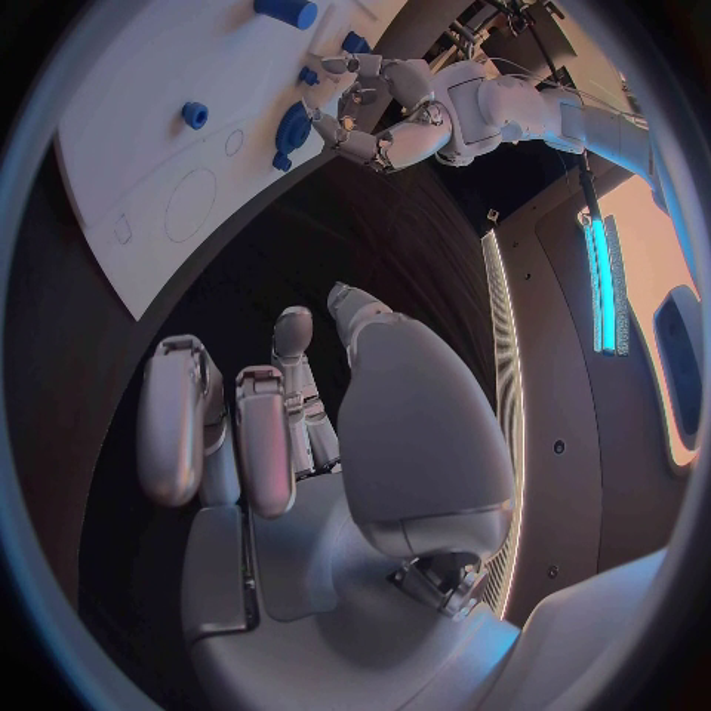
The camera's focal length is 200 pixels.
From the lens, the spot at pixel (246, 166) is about 17 centimeters away.
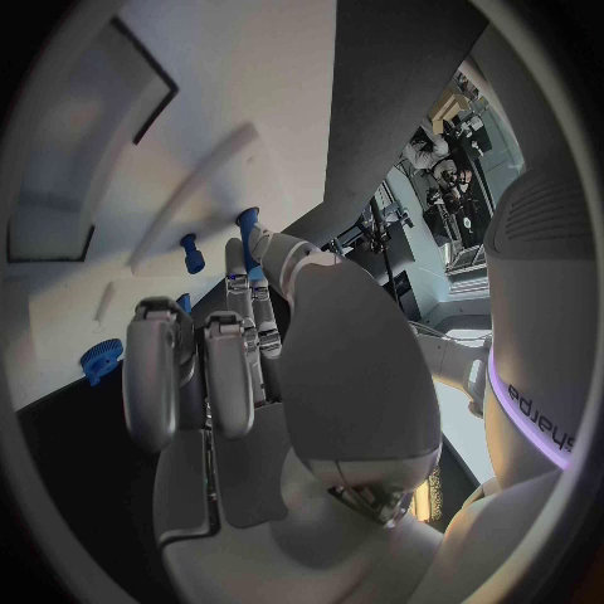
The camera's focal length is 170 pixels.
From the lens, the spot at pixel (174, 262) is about 11 centimeters away.
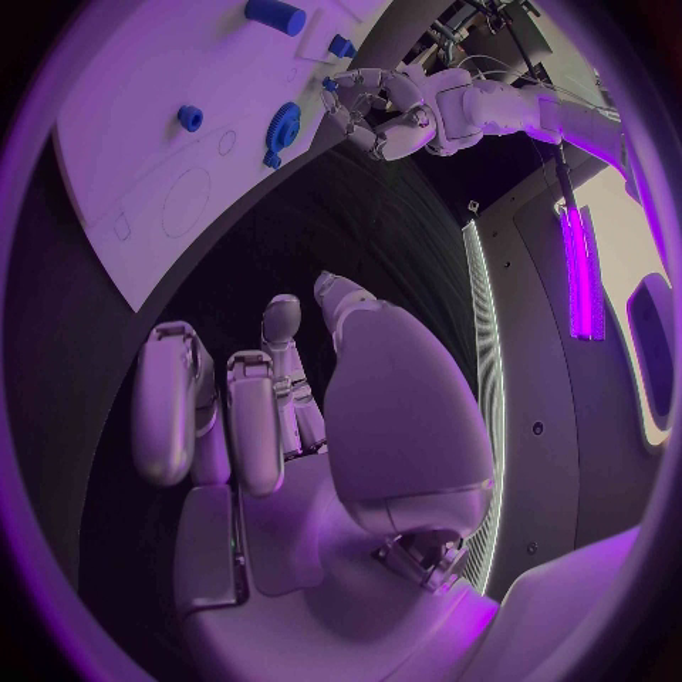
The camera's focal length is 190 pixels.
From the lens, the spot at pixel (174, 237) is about 14 centimeters away.
